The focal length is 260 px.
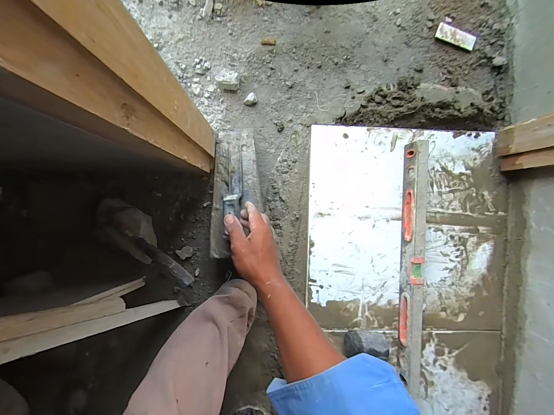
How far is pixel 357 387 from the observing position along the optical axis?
0.813 ft

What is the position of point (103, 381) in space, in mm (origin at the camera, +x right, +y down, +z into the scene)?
(-432, 434, 654)

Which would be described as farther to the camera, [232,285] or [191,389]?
[232,285]

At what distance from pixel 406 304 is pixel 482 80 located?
59.4cm

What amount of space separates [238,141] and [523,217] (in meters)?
0.684

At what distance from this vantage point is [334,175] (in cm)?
63.2

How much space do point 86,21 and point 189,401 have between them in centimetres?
44.8

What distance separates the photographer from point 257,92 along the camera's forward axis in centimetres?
65.7

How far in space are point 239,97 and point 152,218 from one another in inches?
14.56

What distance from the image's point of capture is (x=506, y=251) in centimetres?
64.2

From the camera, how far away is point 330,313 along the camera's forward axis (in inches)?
25.22

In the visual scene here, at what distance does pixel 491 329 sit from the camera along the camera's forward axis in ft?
2.158

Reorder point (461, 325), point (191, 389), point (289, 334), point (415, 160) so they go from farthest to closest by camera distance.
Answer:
point (461, 325) → point (415, 160) → point (191, 389) → point (289, 334)

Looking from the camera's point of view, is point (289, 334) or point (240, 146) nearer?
point (289, 334)

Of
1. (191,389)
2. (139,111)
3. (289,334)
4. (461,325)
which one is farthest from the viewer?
(461,325)

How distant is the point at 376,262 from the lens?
0.643 meters

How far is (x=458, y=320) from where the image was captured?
64.4cm

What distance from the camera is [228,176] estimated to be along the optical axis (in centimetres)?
58.9

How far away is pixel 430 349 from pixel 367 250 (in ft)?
0.967

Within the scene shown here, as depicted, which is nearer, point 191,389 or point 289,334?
point 289,334

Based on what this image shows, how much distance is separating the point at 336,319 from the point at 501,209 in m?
0.496

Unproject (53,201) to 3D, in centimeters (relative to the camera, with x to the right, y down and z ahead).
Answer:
(-58.8, -1.5, 69.3)

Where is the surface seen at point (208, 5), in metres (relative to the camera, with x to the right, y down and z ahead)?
(-0.165, -0.489, 0.634)
